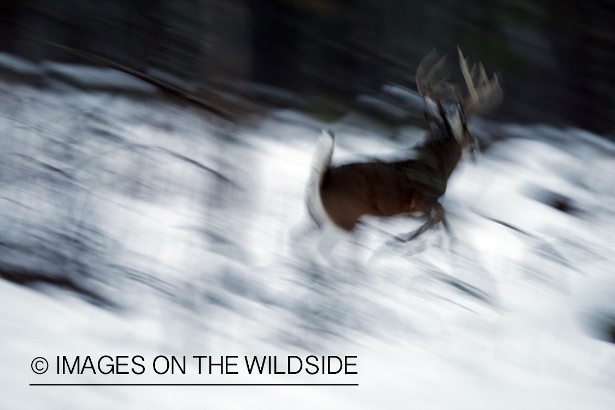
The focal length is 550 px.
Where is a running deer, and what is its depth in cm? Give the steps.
Pixel: (410, 173)
Edge pixels: (320, 226), (497, 77)
Size in the image = sqrt((497 - 320)^2 + (226 - 77)^2) = 231 px
Physical size ≈ 158.0 cm
Distance = focal length * physical size / size in the image = 550 * 158.0 / 231 = 376.2 cm
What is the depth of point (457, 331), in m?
3.807
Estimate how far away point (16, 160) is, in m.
3.923
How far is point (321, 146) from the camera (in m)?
3.800
